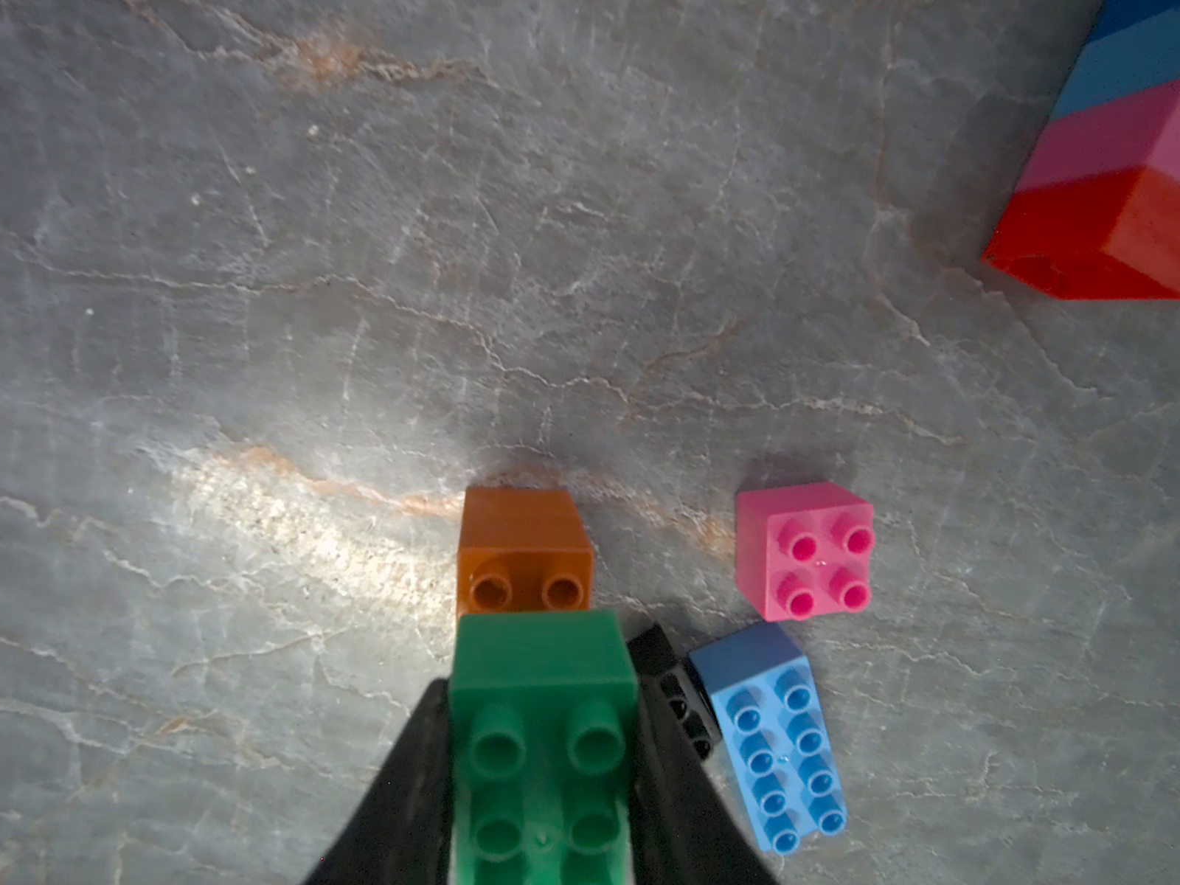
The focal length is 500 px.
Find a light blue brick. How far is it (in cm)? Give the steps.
Pixel: (754, 671)
Endpoints: (727, 755), (823, 720)
Apparent size = sqrt((823 - 727)^2 + (755 - 720)^2) = 102 px
True size ≈ 3.1 cm
Distance = focal length * true size / apparent size = 500 * 3.1 / 102 = 15.2 cm
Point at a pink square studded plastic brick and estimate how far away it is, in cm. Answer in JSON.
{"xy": [804, 526], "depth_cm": 14.0}
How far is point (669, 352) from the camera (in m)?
0.14
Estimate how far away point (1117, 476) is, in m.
0.17
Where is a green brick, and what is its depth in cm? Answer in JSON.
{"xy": [543, 689], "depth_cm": 8.0}
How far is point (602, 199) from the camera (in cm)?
13.4
